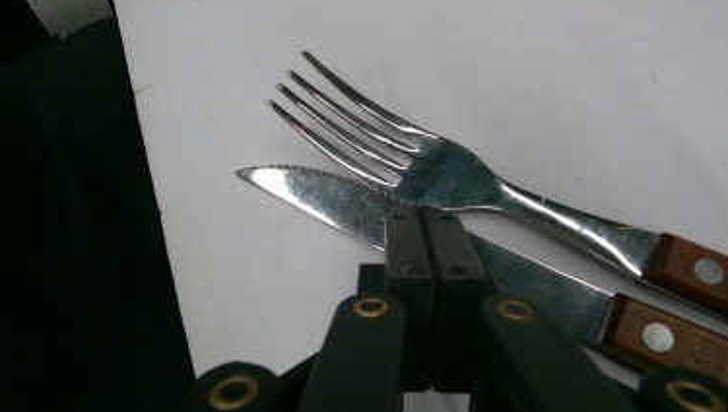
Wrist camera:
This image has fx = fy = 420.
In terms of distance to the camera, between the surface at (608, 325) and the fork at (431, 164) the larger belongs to the fork at (431, 164).
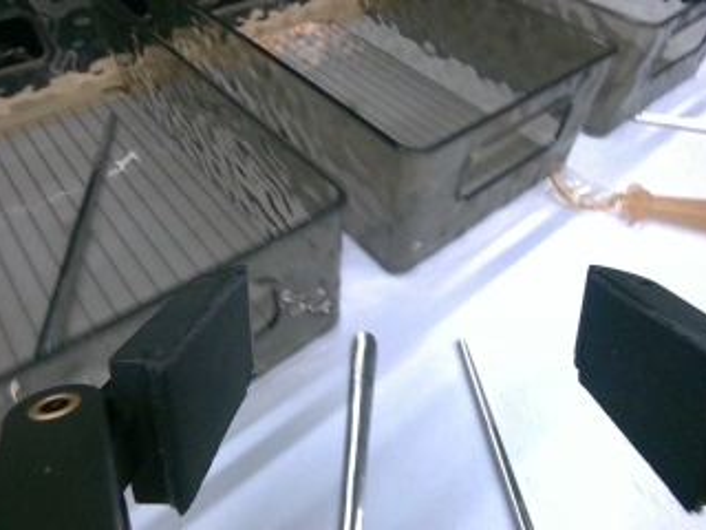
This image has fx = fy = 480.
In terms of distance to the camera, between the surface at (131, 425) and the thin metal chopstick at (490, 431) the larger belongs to the thin metal chopstick at (490, 431).
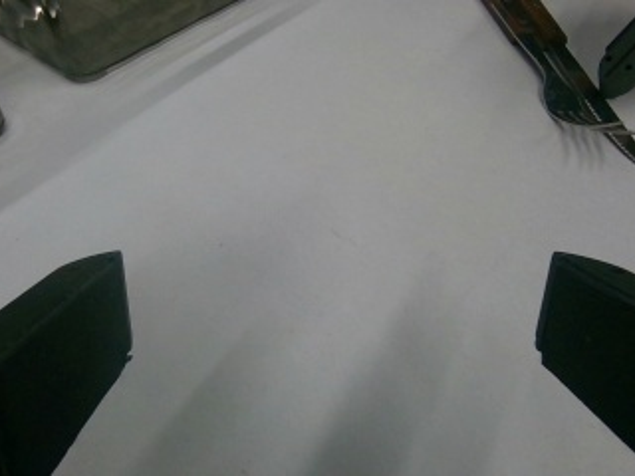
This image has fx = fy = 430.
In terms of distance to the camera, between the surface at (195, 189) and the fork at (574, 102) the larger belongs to the fork at (574, 102).
